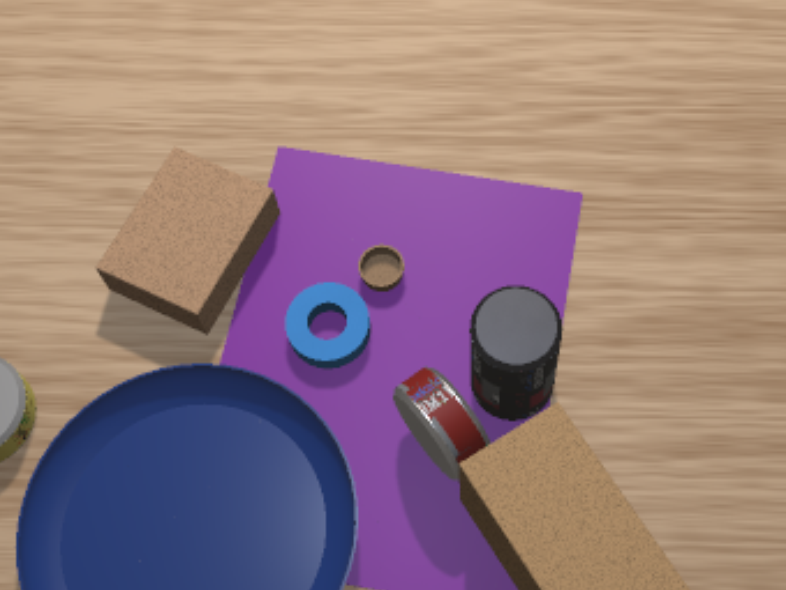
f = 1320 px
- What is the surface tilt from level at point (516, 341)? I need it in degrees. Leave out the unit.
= 0
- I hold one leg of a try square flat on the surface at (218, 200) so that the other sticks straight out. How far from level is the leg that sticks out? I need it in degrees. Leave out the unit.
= 90
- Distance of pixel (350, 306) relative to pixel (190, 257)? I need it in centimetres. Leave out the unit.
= 13.2
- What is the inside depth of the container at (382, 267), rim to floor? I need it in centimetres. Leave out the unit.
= 1.2
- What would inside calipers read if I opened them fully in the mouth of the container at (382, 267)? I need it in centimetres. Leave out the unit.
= 3.3
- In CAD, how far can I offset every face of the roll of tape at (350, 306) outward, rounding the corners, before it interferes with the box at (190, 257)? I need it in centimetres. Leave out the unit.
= 5.3
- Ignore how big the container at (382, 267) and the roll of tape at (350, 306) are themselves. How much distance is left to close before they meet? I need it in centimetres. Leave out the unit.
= 1.3
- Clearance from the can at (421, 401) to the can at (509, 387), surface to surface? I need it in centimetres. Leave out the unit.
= 2.1
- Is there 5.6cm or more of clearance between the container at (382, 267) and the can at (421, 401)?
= yes
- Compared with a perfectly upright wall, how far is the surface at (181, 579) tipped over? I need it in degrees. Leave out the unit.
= 90
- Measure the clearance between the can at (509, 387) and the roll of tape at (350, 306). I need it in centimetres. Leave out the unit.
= 8.7
